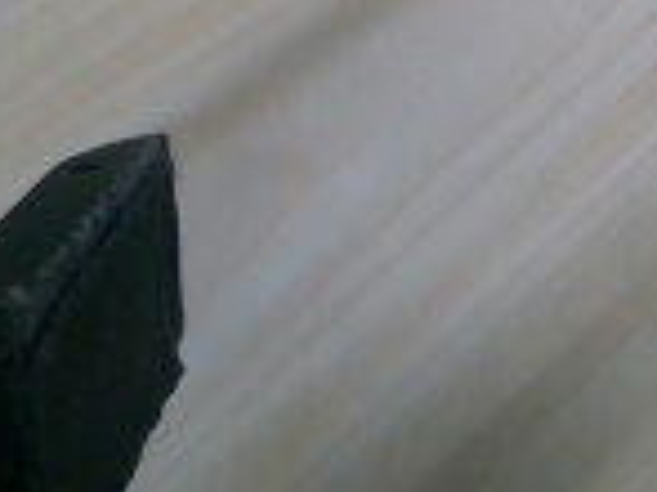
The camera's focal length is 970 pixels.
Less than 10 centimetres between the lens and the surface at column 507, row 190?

no

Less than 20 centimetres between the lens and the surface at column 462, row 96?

yes

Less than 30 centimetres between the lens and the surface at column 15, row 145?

yes

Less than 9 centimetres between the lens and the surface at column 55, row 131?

no

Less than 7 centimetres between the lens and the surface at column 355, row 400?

no

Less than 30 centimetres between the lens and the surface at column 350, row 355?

yes

